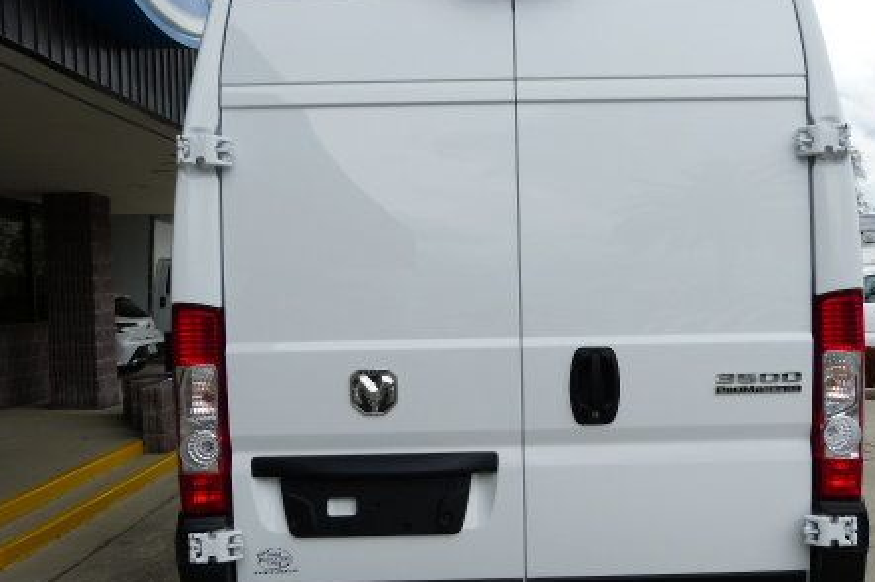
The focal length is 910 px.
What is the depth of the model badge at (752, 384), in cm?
262.3
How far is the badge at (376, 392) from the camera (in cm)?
260.5
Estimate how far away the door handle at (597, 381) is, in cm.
260.7
